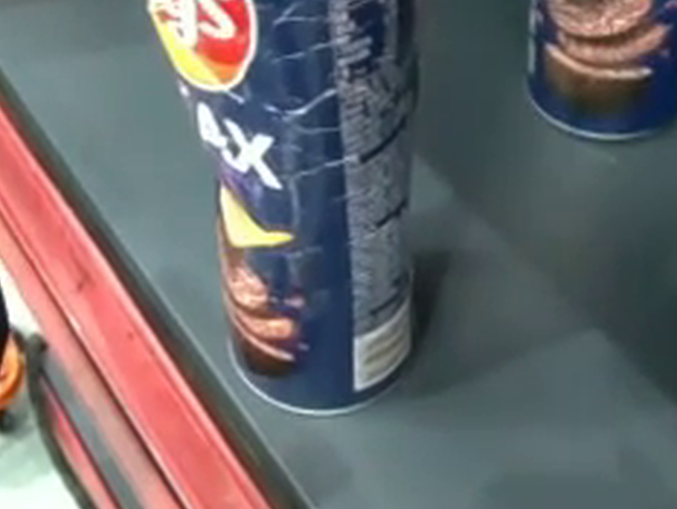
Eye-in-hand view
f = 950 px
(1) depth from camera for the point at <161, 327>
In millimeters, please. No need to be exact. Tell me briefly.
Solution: Approximately 363 millimeters.
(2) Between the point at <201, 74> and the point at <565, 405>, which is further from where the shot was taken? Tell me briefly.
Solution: The point at <565, 405> sits farther back.
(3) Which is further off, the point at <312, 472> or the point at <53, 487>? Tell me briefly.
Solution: The point at <53, 487> is deeper.
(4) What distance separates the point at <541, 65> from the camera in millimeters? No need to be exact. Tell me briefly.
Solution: Its depth is about 391 millimeters.
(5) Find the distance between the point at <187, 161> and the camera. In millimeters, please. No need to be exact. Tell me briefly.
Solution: About 397 millimeters.
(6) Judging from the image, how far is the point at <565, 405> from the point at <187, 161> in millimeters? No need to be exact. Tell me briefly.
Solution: My estimate is 182 millimeters.
